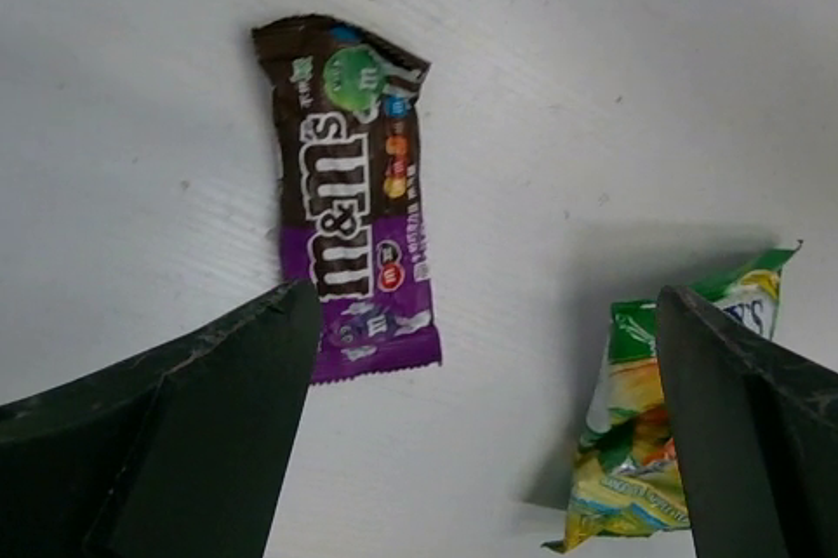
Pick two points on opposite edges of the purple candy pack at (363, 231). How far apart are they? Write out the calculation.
Real span ≈ 13.6 cm
Edge pixels: (336, 20), (382, 370)
Apparent span = √((382 - 336)² + (370 - 20)²) = 353 px
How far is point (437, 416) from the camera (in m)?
0.31
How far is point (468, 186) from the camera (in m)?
0.28
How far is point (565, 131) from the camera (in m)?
0.29
